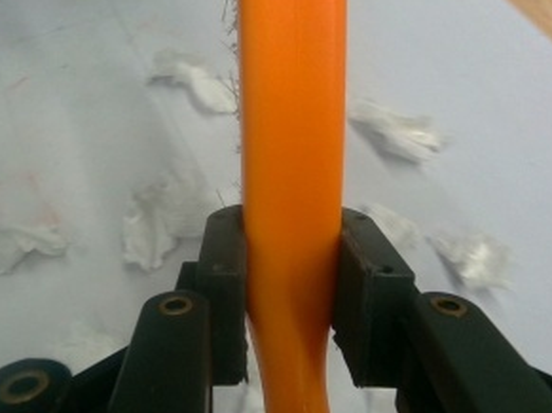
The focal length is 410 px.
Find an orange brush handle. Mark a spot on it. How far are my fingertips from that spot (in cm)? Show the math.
Where the fingertips would meet: at (282, 241), depth ≈ 11.2 cm
Orange brush handle: at (291, 19), depth ≈ 7.9 cm
Ahead = object depth − fingertip depth = 7.9 − 11.2 = -3.3 cm
Right of the fingertips ≈ -0.1 cm
Down from the fingertips ≈ -4.5 cm
Straight-line distance = √(ahead² + right² + down²) = √((-3.3)² + (-0.1)² + (-4.5)²) = 5.6 cm
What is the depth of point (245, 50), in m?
0.08
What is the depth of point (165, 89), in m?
0.28
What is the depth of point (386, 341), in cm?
7.7
